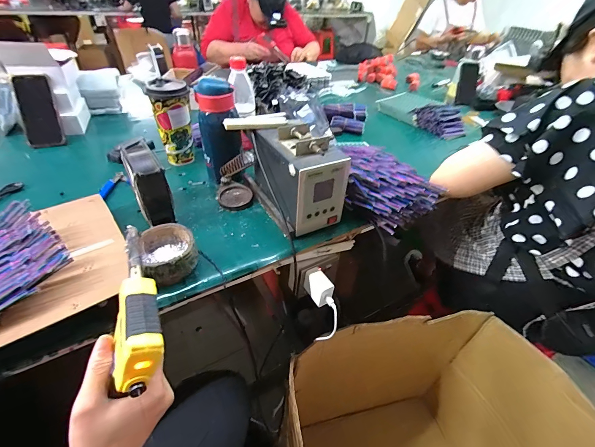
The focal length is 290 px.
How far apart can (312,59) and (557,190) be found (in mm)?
1382

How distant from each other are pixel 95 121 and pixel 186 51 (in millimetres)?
457

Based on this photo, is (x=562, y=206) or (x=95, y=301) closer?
(x=95, y=301)

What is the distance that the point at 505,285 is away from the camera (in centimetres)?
61.5

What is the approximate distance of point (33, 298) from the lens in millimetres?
362

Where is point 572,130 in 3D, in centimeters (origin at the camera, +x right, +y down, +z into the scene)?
(44.5, -15.0, 47.3)

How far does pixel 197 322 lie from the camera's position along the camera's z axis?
43.25 inches

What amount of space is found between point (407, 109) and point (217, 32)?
3.538 feet

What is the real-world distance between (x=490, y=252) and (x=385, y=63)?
104.8 centimetres

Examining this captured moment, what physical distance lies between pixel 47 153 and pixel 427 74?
1.598m

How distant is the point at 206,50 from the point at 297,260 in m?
1.464

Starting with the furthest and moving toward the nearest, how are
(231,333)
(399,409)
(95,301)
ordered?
(231,333) → (399,409) → (95,301)

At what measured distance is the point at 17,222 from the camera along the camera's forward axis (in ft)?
1.302

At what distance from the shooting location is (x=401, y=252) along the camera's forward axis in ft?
4.438

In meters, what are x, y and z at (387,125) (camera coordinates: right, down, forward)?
(0.309, -0.337, 1.004)

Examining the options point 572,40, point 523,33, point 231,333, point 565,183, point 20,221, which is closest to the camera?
point 20,221

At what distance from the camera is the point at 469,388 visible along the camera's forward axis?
0.771 metres

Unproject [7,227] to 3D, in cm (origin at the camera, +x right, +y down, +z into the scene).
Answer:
(-38.8, 0.5, 39.2)

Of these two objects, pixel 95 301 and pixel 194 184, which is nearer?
pixel 95 301

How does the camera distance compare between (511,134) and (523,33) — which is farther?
(523,33)

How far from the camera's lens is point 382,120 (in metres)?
1.035

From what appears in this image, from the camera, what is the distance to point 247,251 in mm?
489

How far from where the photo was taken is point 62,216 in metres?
0.471
